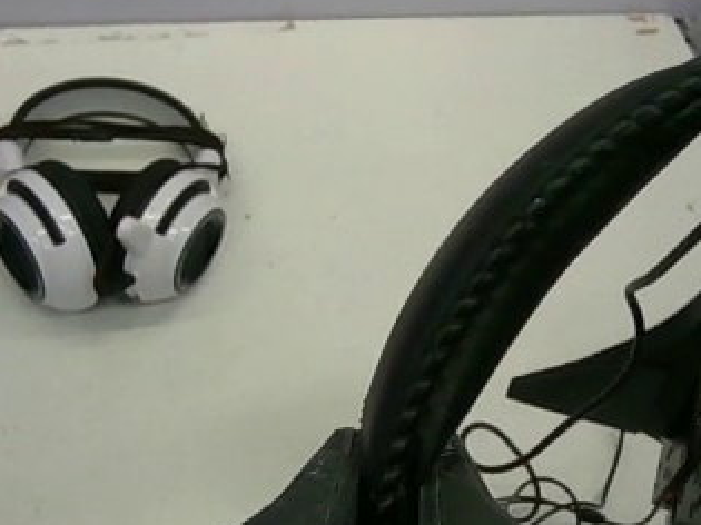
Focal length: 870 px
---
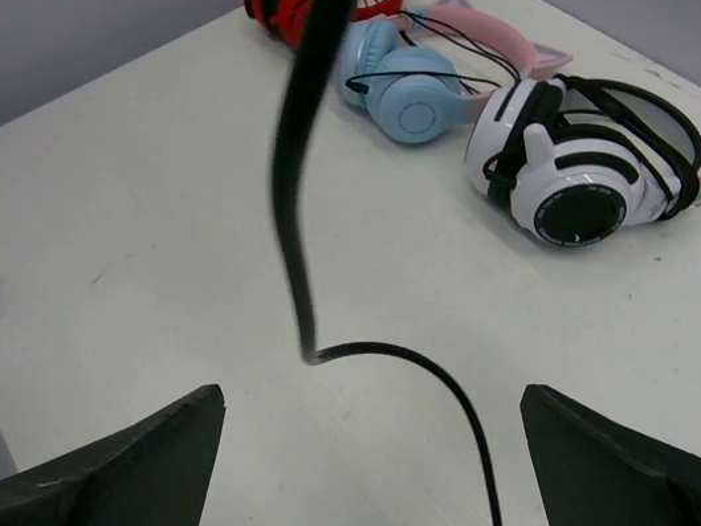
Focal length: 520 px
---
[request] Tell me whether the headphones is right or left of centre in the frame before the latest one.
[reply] Left
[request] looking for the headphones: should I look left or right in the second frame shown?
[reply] Right
